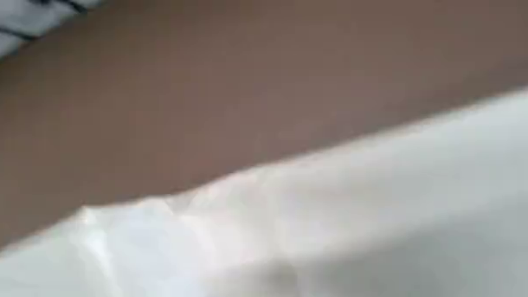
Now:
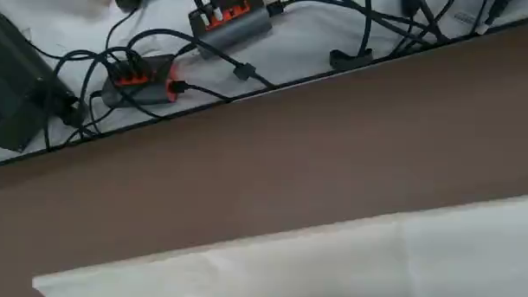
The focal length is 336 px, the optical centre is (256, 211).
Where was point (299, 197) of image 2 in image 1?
[136, 165]
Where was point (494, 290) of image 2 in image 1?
[397, 266]
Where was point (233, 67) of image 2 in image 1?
out of view
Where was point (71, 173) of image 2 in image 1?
out of view
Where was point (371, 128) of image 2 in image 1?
[213, 49]
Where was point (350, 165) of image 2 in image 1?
[192, 110]
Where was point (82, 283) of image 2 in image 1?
out of view
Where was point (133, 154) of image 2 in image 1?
out of view
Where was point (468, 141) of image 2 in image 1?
[348, 46]
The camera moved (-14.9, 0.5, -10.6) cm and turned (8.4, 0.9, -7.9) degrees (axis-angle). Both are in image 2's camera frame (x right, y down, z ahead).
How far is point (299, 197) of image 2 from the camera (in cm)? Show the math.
Same point in image 1: (136, 165)
Lens distortion: small
Without the rotation = (136, 165) rotated by (-8.4, -0.9, 7.9) degrees = (136, 198)
Parallax in x = 136 - 299 = -163 px
Pixels from centre = 136 - 256 = -120 px
Depth = (focal length * move right - pixels from centre * move ahead) / parallax = (336 * (-14.9) - (-120) * (-10.6)) / (-163) = (-5006.4 - 1272) / (-163) = -6278.4 / (-163) = 38.5 cm
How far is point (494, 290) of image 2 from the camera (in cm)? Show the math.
Same point in image 1: (397, 266)
Lens distortion: small
Without the rotation = (397, 266) rotated by (-8.4, -0.9, 7.9) degrees = (384, 337)
Parallax in x = 384 - 494 = -110 px
Pixels from centre = 384 - 256 = 128 px
Depth = (focal length * move right - pixels from centre * move ahead) / parallax = (336 * (-14.9) - 128 * (-10.6)) / (-110) = (-5006.4 - (-1356.8)) / (-110) = -3649.6 / (-110) = 33.2 cm
